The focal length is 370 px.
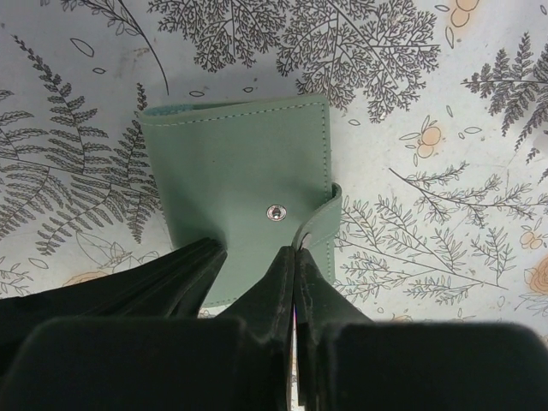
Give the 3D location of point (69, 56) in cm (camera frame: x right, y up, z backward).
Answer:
(-7.7, 5.6, -14.4)

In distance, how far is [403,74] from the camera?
160 millimetres

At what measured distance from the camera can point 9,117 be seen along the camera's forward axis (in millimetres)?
153

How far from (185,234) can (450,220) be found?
14.5cm

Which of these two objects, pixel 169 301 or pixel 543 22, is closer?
pixel 169 301

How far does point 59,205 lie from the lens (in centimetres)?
17.5

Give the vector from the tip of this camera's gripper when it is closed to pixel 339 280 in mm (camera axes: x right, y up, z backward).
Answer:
(30, -25, -69)

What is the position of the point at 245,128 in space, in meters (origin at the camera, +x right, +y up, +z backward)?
(-0.011, 0.031, -0.150)

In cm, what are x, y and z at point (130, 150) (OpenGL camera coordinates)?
(-6.2, 2.4, -16.5)

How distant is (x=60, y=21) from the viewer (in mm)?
138

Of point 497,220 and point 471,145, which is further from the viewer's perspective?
point 497,220

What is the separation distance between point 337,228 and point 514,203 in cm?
11.0

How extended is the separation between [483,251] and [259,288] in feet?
0.593

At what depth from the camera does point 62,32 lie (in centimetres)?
14.0

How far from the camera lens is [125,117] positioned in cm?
15.7

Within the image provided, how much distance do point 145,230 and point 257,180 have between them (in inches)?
2.54

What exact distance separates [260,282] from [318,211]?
6.7cm

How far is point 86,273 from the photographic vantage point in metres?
0.195

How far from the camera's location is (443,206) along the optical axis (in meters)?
0.199

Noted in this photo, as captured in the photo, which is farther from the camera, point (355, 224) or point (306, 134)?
point (355, 224)

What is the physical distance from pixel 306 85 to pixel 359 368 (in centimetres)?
14.4

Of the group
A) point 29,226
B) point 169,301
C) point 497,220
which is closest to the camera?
point 169,301

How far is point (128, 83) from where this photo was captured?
0.495 feet

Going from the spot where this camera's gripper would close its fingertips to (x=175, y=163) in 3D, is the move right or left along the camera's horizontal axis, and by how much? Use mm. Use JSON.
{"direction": "left", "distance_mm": 49}

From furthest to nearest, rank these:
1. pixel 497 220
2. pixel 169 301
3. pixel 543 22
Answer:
pixel 497 220, pixel 543 22, pixel 169 301

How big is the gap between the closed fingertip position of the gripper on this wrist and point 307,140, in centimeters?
4.8

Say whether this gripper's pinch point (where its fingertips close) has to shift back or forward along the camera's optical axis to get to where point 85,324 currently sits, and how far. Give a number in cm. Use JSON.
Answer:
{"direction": "back", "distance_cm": 11.4}
